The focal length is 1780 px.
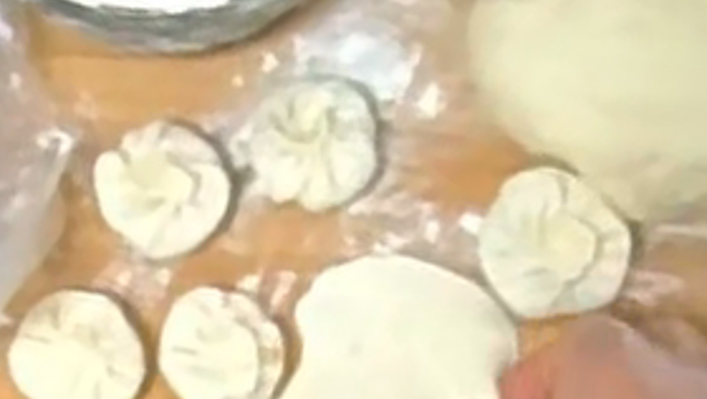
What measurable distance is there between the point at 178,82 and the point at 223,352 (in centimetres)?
10.5

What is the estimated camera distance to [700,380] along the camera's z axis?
1.612 feet

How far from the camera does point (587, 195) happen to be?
1.809 ft

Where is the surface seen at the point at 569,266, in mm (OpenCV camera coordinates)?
(64, 20, 543)

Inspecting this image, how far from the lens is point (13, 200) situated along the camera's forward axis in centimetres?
52.9

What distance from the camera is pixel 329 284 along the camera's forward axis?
1.867ft

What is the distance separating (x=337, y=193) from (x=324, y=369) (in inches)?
2.19

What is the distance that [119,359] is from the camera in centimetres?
52.9

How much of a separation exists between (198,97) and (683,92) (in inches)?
6.12

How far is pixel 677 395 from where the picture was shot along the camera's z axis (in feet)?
1.568

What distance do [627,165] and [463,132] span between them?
6.0 cm

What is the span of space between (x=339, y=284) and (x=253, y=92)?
0.071 meters

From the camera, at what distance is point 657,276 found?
57.5 cm

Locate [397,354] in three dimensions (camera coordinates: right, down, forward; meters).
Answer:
(0.014, 0.049, 0.559)

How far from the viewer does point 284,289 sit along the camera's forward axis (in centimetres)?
56.1

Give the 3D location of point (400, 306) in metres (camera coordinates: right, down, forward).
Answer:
(0.015, 0.034, 0.564)

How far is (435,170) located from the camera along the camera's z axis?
22.98 inches

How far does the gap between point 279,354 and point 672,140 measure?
13.4 cm
